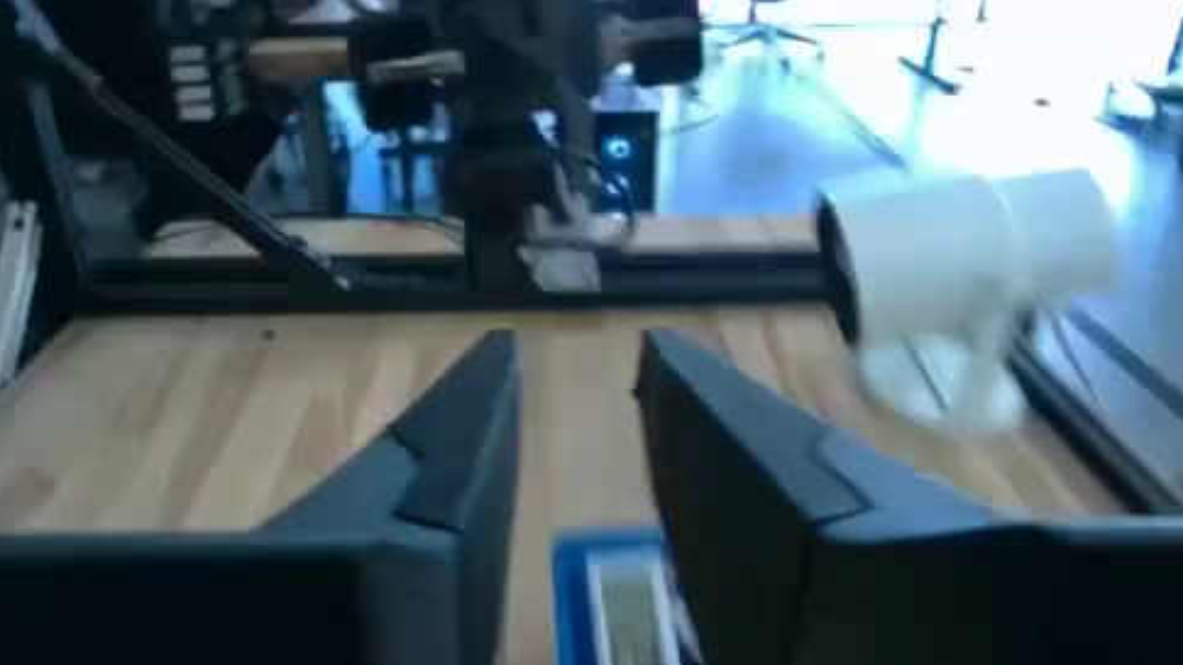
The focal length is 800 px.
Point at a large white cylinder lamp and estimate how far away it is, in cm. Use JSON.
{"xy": [954, 250], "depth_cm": 46.5}
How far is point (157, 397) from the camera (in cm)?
57.2
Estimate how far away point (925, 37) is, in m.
4.052
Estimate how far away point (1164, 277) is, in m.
2.374
